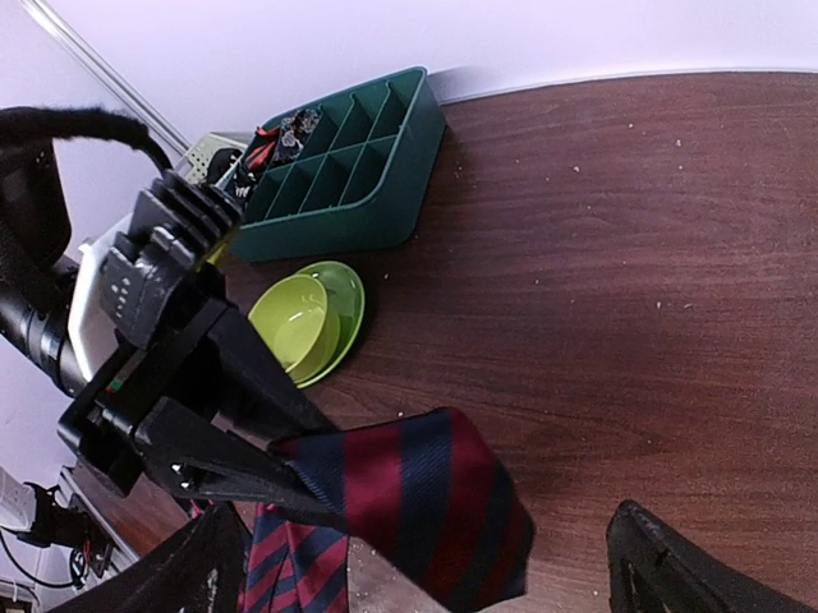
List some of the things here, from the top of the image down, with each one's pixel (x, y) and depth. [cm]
dark green compartment organizer: [361, 180]; 46.2 cm
green plate: [344, 287]; 44.9 cm

